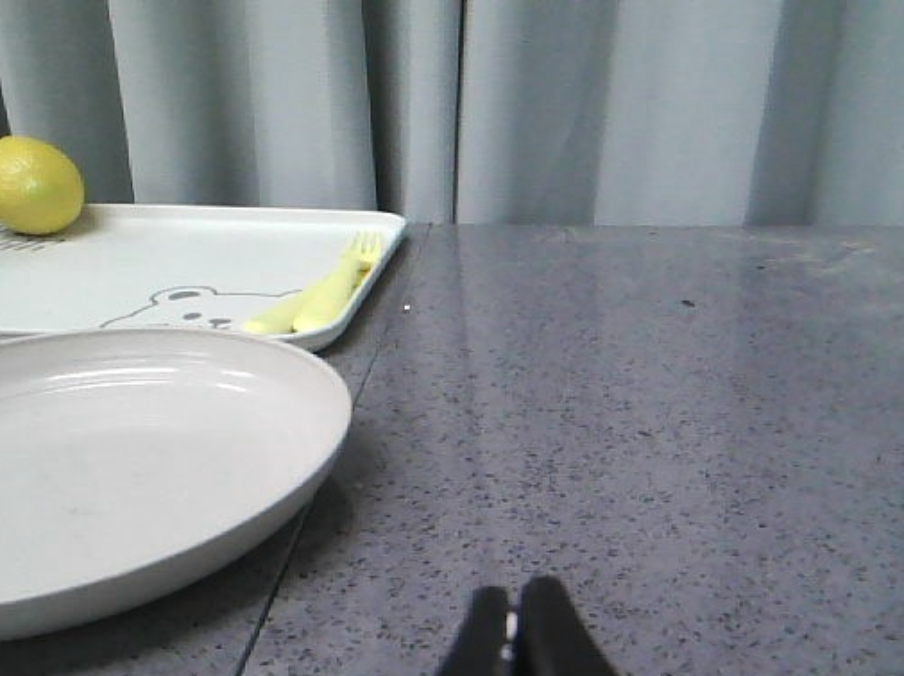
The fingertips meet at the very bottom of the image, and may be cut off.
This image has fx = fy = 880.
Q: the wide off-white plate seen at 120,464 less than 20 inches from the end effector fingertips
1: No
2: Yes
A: 2
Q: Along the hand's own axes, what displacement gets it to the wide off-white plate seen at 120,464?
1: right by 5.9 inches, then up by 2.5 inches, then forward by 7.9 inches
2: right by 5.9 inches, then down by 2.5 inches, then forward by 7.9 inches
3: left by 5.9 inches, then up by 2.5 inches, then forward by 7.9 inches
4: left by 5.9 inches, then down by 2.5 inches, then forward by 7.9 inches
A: 4
